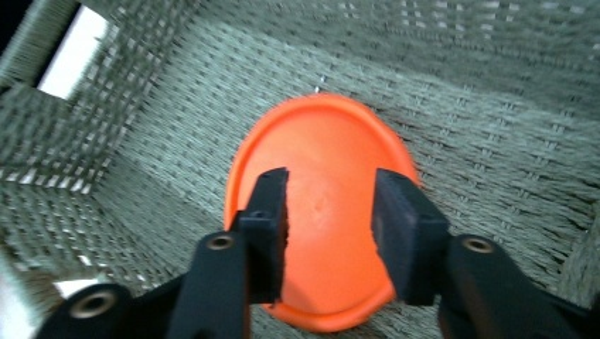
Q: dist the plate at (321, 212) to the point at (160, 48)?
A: Around 249 millimetres
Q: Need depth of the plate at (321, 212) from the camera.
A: Around 204 millimetres
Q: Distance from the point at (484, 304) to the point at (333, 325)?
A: Around 143 millimetres
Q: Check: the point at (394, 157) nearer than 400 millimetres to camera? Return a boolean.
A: True
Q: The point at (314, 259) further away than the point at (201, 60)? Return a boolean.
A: False
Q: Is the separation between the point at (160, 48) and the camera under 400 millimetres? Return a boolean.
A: True
